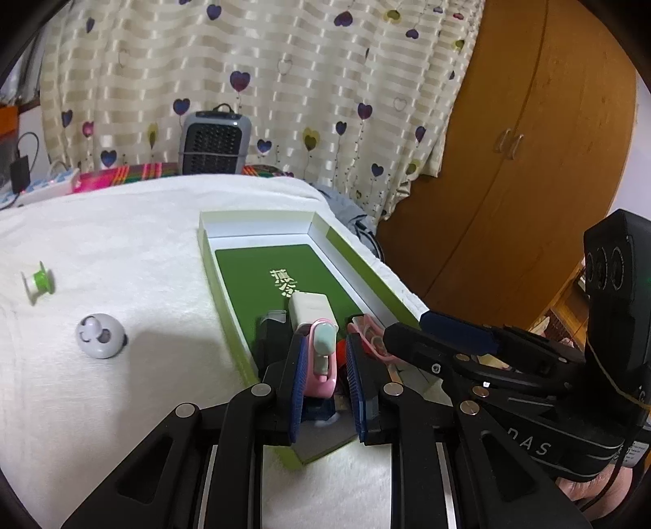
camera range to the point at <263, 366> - 14.6cm
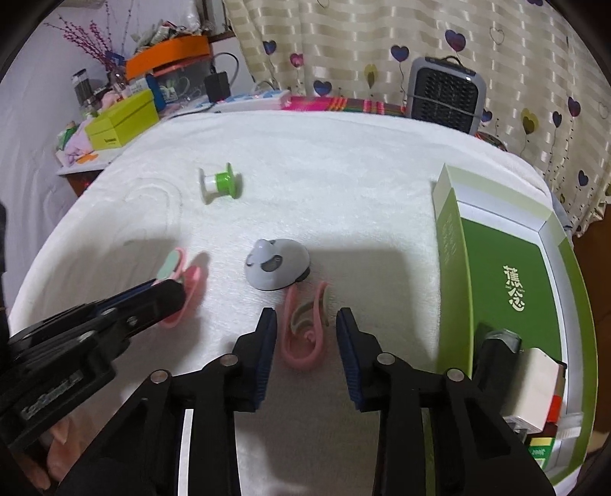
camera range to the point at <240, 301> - 14.0cm
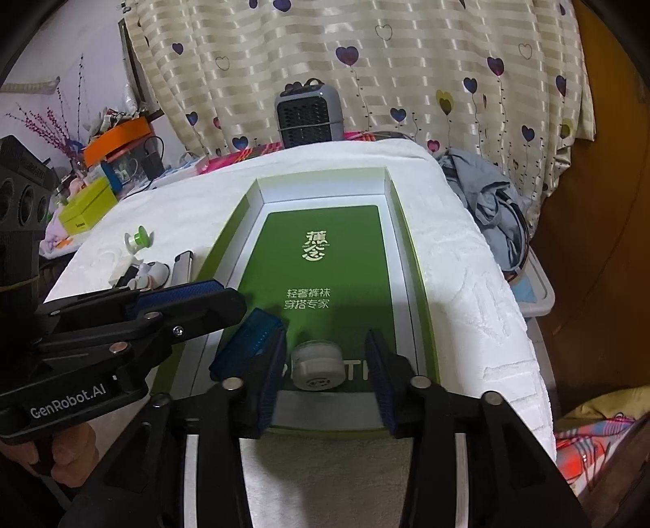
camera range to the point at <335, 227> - 23.3cm
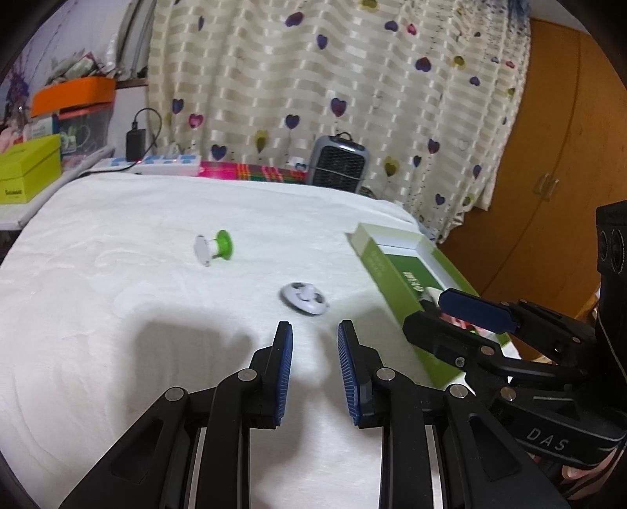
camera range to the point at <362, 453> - 13.4cm
